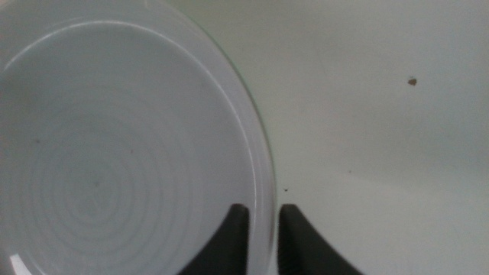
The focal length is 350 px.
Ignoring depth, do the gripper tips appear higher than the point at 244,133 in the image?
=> Nope.
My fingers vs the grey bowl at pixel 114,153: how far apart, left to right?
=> It comes to 72 mm to the left.
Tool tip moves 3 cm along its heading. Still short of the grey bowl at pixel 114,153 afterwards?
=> Yep
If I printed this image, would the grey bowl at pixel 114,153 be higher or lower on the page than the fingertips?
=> In the image, the grey bowl at pixel 114,153 appears higher than the fingertips.
